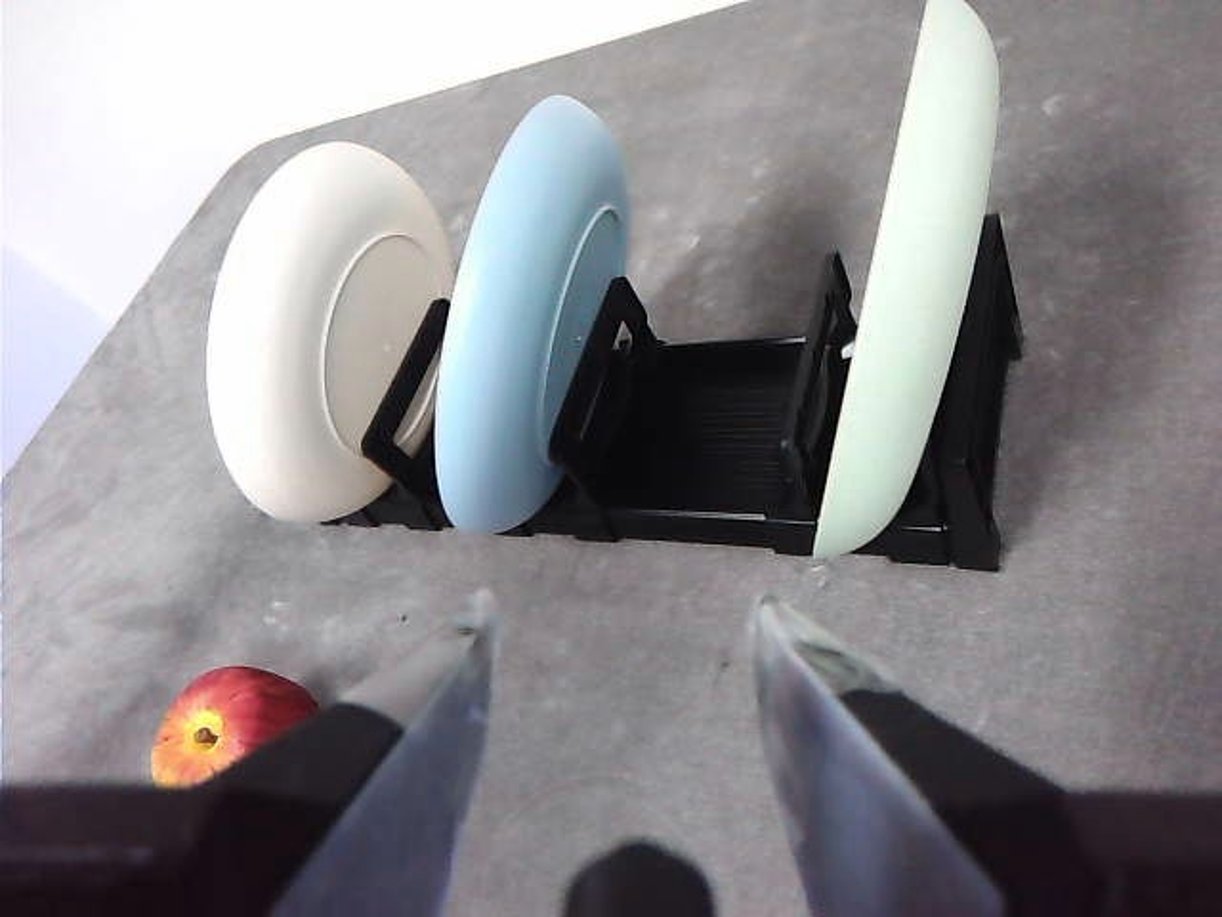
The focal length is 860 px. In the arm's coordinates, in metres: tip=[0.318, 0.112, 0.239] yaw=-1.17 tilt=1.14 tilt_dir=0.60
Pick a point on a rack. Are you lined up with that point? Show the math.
Rack: at (673, 526)
Where the gripper would land if it went straight down: below the image
Offset right in the image ≈ -0.062 m
Offset up in the image ≈ 0.176 m
Image right, in the arm's axes = (cos(yaw), sin(yaw)) = (cos(-1.17), sin(-1.17)) = (0.390, -0.921)
Image up, in the arm's axes = (-sin(yaw), cos(yaw)) = (0.921, 0.390)
Move = offset right · image right + offset up · image up = -0.062 · (0.390, -0.921) + 0.176 · (0.921, 0.390) = (0.138, 0.126) m
Goal = tip + move = (0.318, 0.112) + (0.138, 0.126) = (0.456, 0.238) m
Length of the move = √(0.138² + 0.126²) = 0.187 m
Lined up (within 0.02 m)? 0.187 ≥ 0.02, so no
